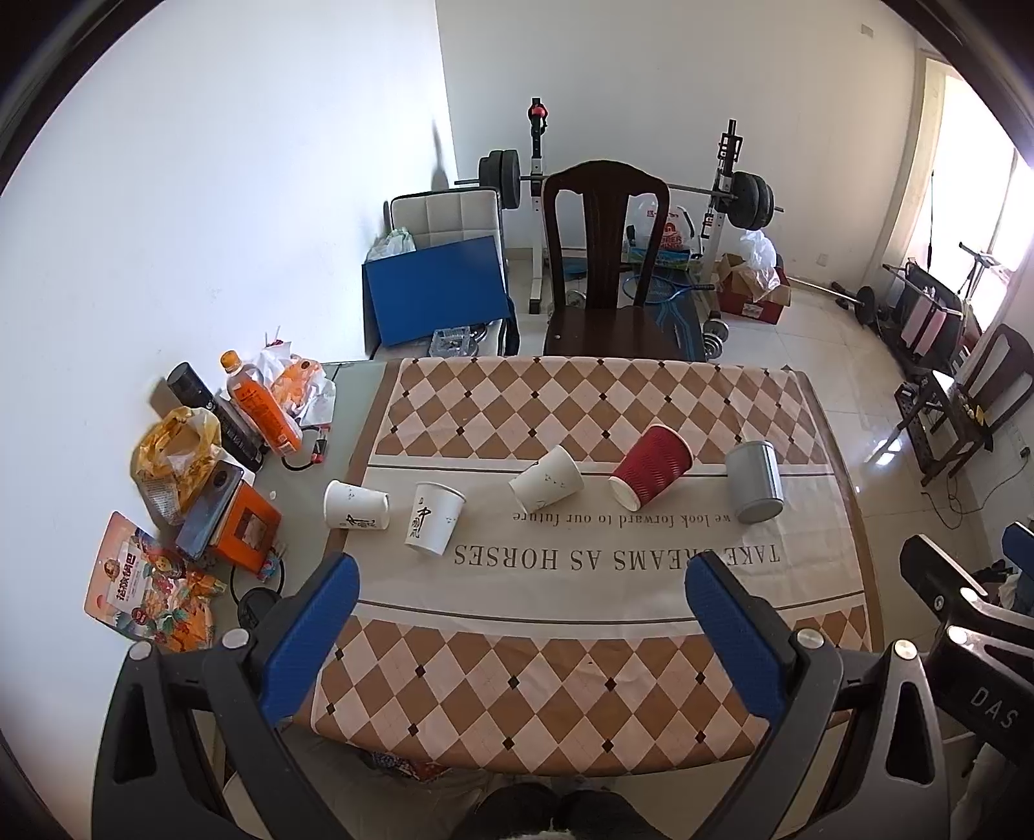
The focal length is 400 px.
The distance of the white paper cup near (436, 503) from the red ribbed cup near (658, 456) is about 32.0 centimetres.
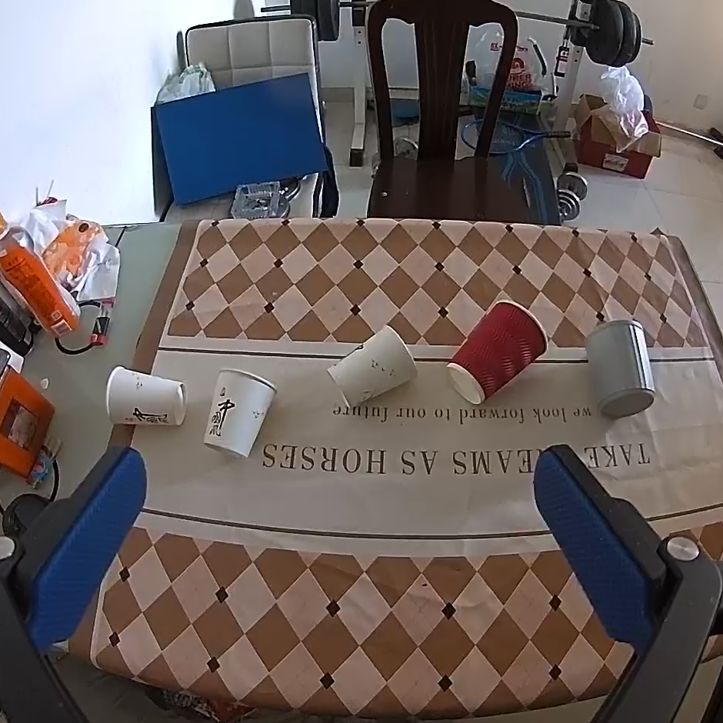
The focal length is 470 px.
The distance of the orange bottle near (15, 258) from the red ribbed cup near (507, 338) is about 65.0 centimetres.
